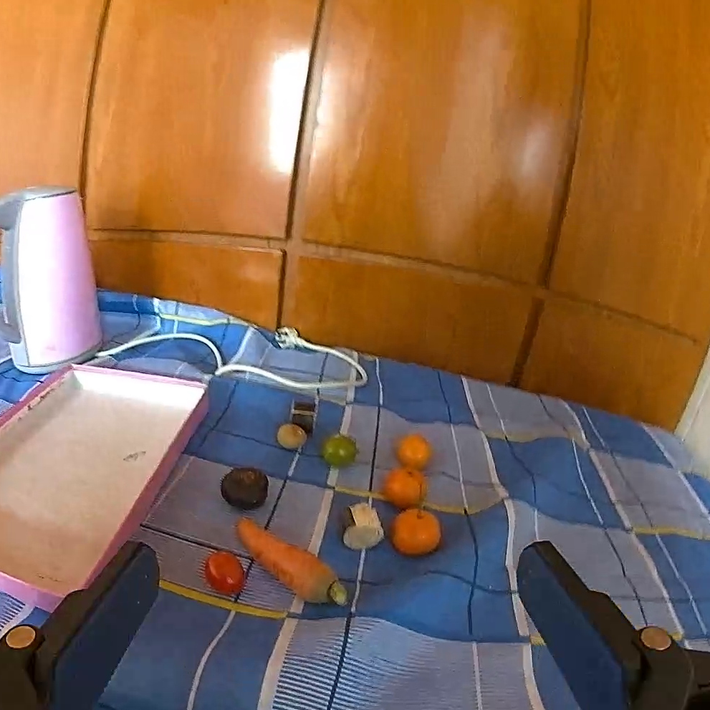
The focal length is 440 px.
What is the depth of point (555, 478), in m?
0.44
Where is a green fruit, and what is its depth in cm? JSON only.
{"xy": [338, 450], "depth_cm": 42.1}
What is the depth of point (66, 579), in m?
0.25
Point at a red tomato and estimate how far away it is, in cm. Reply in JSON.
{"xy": [224, 572], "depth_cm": 26.7}
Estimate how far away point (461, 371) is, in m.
0.68
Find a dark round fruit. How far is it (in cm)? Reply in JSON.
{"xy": [245, 488], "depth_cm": 35.1}
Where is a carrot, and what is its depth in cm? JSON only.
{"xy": [290, 561], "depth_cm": 28.5}
